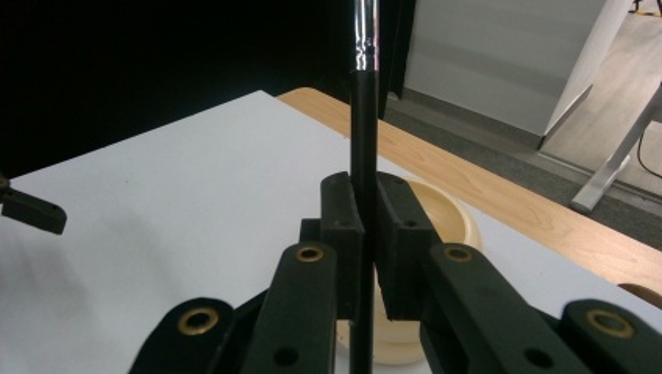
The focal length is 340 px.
the silver ferrule @ (363, 30) distance from the brush handle @ (363, 123): 2.5 cm
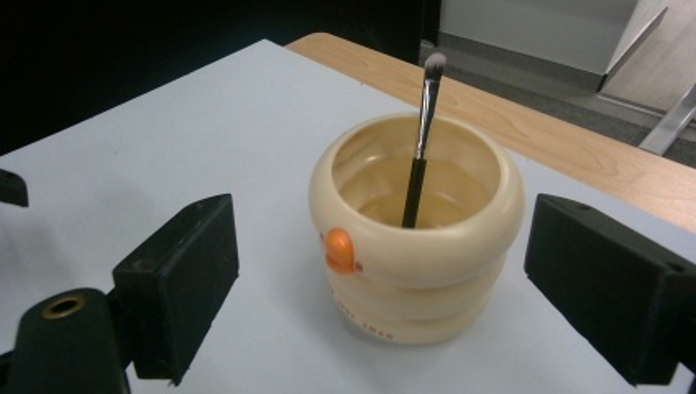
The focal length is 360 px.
the spot at (50, 176) distance from the spot at (465, 339): 39.8 cm
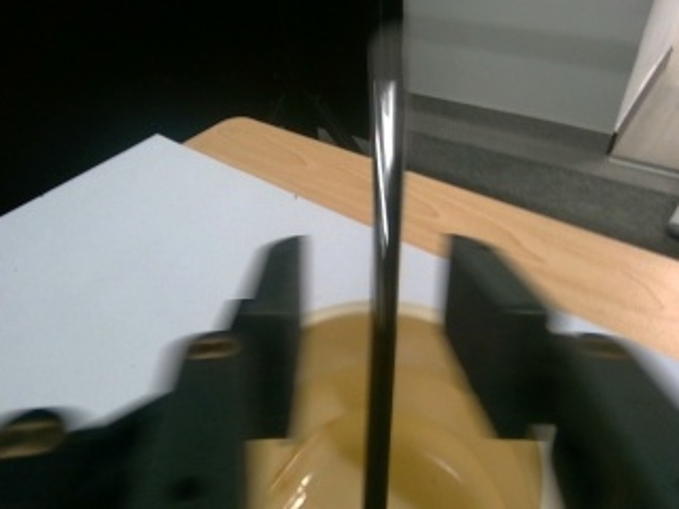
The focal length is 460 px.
the spot at (582, 257) distance from the cup @ (436, 435): 20.6 cm
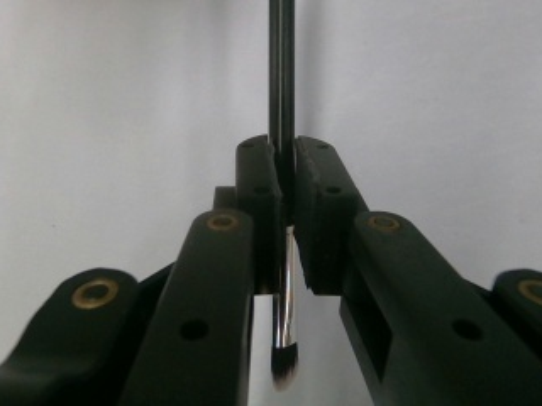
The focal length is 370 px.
the spot at (314, 371) distance from the spot at (437, 90): 12.2 cm
